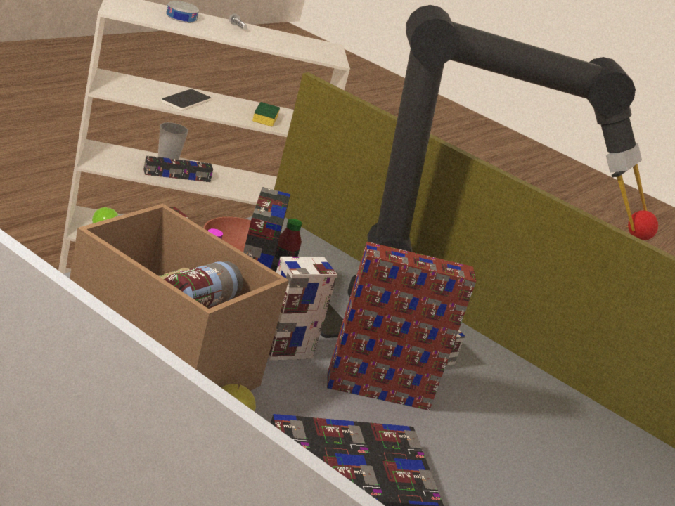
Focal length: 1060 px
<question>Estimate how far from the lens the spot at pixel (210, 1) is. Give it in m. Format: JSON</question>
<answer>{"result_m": 6.64}</answer>
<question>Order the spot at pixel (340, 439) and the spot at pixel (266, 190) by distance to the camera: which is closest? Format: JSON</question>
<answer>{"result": "spot at pixel (340, 439)"}</answer>
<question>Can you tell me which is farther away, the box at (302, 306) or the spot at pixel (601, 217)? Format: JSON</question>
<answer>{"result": "spot at pixel (601, 217)"}</answer>
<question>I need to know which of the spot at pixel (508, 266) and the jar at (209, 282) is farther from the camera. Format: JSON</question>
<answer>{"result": "spot at pixel (508, 266)"}</answer>
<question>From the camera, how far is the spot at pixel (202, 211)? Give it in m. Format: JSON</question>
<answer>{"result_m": 4.44}</answer>
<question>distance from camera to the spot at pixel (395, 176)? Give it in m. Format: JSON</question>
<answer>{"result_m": 2.10}</answer>
